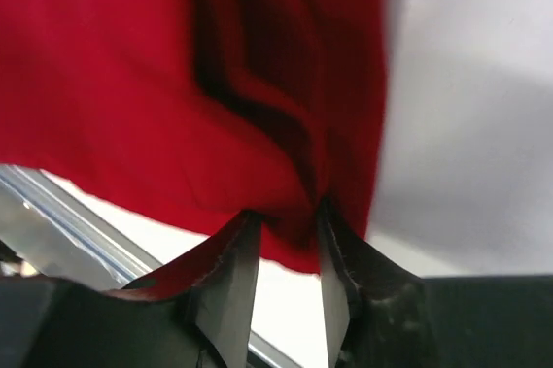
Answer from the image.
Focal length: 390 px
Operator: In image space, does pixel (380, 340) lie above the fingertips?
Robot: no
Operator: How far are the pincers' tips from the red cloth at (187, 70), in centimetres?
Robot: 6.3 centimetres
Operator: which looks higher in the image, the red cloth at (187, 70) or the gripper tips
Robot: the red cloth at (187, 70)
